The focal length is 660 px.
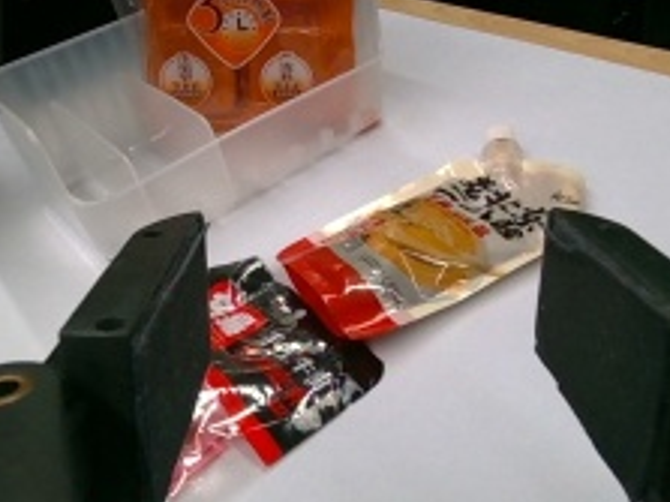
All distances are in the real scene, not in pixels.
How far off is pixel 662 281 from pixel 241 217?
330 millimetres

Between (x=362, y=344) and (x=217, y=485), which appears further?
(x=362, y=344)

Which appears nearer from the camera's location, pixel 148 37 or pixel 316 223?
pixel 316 223

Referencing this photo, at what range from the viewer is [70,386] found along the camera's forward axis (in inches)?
2.75

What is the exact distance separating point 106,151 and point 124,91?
4.05 inches

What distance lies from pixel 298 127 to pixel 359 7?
94mm

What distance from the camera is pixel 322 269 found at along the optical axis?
0.310 meters

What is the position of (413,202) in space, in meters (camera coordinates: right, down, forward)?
(0.041, -0.026, 0.349)

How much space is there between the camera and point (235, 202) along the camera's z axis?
398 mm

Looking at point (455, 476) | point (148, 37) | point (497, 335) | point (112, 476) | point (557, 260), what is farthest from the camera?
point (148, 37)

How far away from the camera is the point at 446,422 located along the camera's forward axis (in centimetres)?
26.0

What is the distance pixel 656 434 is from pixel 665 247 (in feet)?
0.881

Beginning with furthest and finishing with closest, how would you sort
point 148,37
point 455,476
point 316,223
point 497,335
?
point 148,37 > point 316,223 > point 497,335 > point 455,476

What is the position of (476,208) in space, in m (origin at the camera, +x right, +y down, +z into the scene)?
(0.074, -0.022, 0.344)

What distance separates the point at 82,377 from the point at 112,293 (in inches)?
0.48

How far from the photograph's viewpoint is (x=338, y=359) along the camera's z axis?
289mm

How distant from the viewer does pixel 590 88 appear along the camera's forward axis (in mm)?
442

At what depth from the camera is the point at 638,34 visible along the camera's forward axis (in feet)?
5.256

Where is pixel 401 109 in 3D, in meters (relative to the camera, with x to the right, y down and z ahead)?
(0.047, -0.101, 0.464)

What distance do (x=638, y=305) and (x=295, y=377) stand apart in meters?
0.217

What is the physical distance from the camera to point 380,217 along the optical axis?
0.341m

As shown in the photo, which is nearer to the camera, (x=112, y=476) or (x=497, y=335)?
(x=112, y=476)

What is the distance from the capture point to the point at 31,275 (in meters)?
0.382
